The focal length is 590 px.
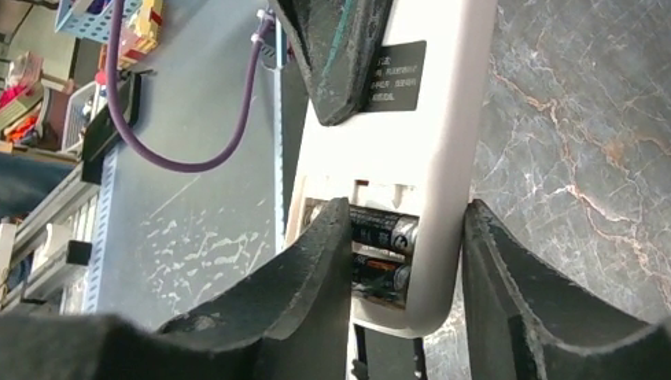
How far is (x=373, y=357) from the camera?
0.356 metres

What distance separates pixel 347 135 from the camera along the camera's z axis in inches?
5.91

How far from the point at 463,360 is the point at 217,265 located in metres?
0.269

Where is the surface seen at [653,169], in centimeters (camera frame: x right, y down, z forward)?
(14.1, -0.9, 24.7)

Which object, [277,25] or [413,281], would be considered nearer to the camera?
[413,281]

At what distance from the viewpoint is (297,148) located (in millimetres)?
466

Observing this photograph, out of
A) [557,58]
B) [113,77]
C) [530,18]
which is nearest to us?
[557,58]

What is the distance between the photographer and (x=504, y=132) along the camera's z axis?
12.48 inches

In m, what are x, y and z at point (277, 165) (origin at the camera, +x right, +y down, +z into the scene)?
(-0.044, -0.020, 0.483)

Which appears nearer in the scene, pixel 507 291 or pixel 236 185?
pixel 507 291

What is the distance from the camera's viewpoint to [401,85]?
137 millimetres

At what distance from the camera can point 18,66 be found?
11.803 ft

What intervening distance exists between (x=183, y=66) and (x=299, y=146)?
29.2cm

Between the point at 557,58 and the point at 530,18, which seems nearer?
the point at 557,58

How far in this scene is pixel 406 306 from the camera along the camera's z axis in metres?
0.131

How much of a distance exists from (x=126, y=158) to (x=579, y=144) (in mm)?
600

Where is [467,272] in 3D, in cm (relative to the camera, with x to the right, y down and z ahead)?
(2.6, 1.6, 11.6)

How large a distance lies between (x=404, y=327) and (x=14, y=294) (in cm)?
86.4

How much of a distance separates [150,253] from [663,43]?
1.702ft

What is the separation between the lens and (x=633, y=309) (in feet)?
0.794

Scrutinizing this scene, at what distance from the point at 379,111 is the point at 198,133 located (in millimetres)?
498

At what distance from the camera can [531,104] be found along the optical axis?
0.306 m

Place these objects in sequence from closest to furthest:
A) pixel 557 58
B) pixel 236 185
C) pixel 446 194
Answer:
pixel 446 194 → pixel 557 58 → pixel 236 185
